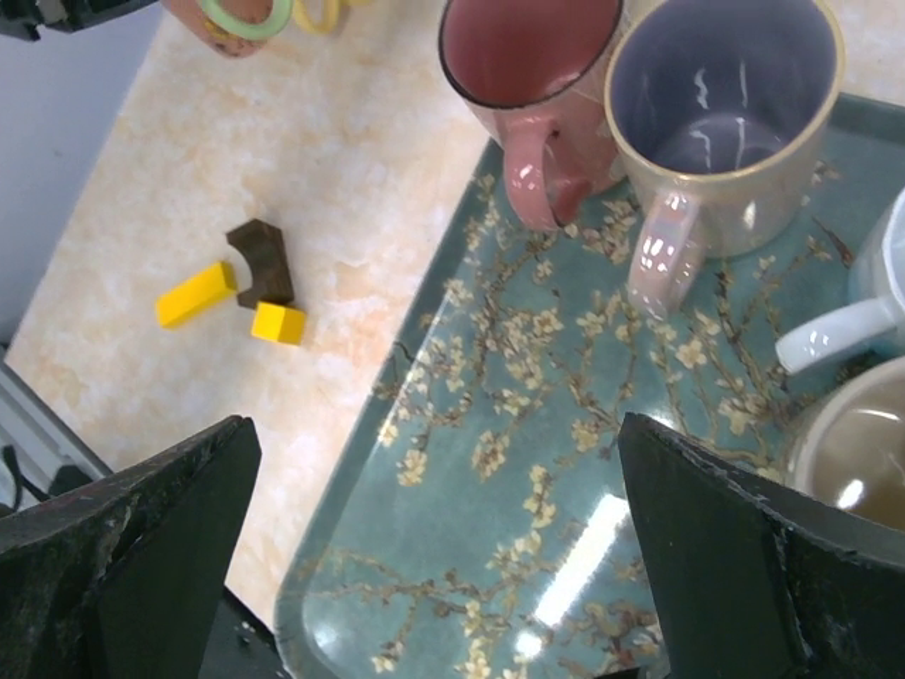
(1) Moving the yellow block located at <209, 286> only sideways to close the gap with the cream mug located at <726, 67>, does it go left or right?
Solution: right
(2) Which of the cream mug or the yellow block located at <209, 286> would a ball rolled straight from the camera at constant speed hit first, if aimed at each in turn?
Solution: the cream mug
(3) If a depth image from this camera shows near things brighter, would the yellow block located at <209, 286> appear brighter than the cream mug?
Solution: no
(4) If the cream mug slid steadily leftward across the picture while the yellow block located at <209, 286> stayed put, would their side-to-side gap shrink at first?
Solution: yes
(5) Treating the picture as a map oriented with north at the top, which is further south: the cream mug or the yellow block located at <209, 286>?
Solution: the yellow block
